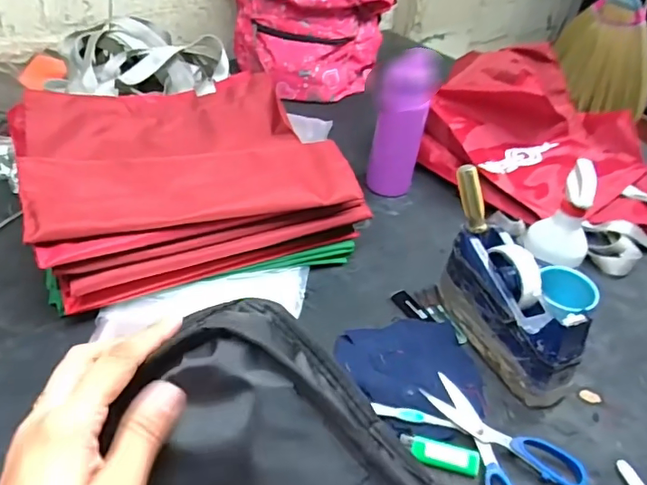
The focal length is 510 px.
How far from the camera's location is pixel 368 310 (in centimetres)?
67.8

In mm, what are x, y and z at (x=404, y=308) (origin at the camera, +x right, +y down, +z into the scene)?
(108, 87, 677)

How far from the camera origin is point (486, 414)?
1.857 ft

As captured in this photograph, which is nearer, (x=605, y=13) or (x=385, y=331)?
(x=385, y=331)

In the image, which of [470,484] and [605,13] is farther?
[605,13]

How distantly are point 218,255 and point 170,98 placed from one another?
0.32m

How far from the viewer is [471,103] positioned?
3.453 feet

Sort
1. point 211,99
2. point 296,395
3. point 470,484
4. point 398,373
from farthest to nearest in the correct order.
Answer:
point 211,99
point 398,373
point 470,484
point 296,395

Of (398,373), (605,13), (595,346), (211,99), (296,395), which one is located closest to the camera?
(296,395)

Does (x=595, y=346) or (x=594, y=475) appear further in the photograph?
(x=595, y=346)

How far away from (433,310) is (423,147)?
37.3 cm

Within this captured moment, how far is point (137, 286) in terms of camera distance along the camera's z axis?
617 millimetres

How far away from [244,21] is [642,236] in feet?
2.87

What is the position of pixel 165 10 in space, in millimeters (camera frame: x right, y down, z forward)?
(-356, -522, 1147)

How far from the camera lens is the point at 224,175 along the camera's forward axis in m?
0.64

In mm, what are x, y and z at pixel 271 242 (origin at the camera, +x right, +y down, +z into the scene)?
(-69, -1, 668)

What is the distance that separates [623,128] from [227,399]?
1.09 metres

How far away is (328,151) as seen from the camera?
0.68m

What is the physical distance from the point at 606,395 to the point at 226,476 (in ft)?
1.71

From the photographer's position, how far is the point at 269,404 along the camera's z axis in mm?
259

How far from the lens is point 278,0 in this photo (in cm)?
103.4

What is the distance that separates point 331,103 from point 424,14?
0.61 m

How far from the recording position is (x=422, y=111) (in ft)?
2.64
